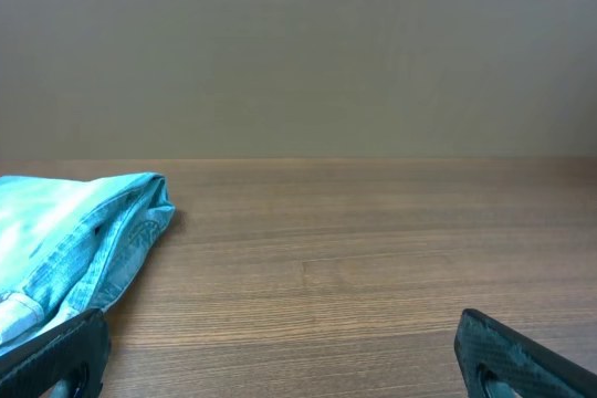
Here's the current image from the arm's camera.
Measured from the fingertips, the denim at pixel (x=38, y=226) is 14.5 inches away.
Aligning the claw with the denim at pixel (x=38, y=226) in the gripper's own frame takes 9.9 inches left and 4.4 inches down.
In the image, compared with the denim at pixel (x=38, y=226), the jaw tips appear lower.
